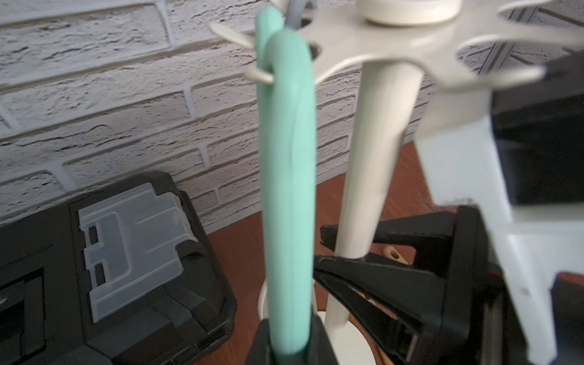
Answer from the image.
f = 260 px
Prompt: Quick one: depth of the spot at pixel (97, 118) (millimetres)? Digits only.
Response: 296

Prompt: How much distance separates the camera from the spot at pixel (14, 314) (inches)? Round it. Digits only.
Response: 9

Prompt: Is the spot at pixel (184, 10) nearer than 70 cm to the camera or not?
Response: yes

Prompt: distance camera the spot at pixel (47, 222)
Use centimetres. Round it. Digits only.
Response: 29

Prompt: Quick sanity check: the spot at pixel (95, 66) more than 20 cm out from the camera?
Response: yes

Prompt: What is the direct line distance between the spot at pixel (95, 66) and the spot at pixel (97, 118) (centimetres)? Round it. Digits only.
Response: 6

